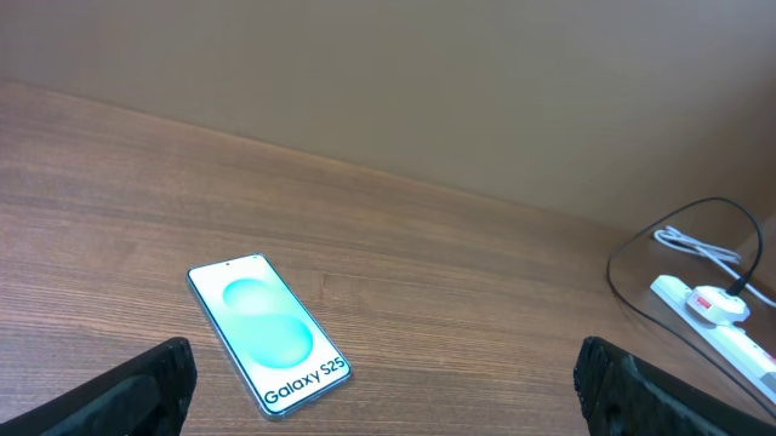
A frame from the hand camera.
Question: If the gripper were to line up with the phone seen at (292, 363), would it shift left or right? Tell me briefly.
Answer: Left for the phone.

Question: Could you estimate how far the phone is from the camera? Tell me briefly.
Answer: About 27.8cm from the camera.

